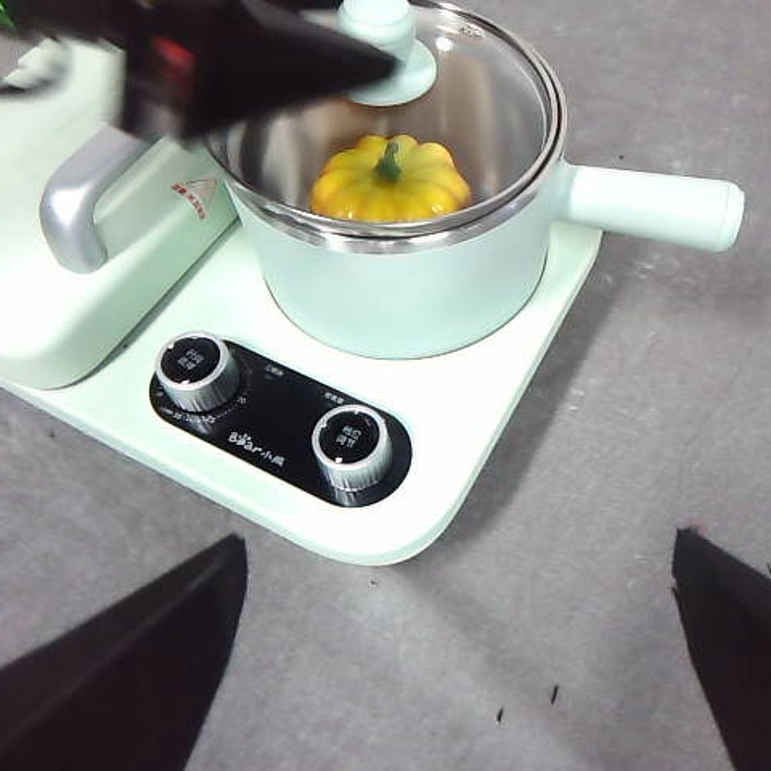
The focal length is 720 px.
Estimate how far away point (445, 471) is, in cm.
32.5
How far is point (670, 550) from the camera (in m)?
0.362
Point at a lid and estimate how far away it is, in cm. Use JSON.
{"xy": [493, 103], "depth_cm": 35.0}
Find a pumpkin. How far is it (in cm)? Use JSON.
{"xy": [386, 180], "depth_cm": 34.8}
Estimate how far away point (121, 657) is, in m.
0.085
